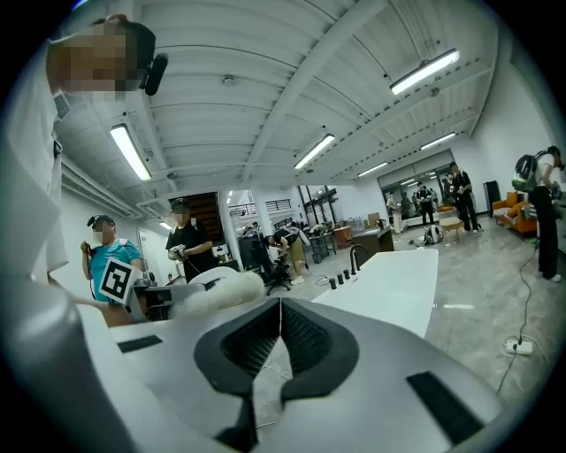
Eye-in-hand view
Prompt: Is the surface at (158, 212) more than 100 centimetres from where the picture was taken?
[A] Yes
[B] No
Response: [A]

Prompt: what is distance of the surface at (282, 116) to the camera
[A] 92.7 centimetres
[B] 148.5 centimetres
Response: [B]

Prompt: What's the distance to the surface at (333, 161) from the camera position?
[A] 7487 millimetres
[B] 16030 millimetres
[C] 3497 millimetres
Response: [C]

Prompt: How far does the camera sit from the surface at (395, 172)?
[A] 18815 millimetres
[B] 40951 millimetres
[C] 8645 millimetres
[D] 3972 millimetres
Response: [D]

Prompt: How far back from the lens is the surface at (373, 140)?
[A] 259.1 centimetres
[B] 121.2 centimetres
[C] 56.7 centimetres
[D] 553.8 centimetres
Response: [A]

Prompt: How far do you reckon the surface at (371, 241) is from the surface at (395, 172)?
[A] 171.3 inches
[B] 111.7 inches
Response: [A]

